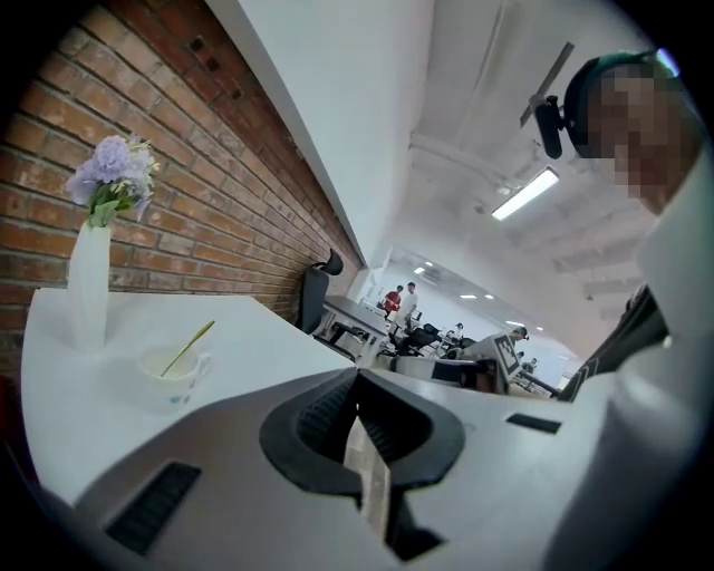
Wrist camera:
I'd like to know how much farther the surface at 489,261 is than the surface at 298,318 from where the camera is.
roughly 1.71 m
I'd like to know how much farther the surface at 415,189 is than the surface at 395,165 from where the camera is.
roughly 1.24 m
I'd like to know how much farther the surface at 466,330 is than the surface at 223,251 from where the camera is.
roughly 3.45 m
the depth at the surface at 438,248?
roughly 3.05 m
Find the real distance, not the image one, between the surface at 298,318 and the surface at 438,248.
roughly 2.94 m
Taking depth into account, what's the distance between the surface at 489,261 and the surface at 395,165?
roughly 2.62 m
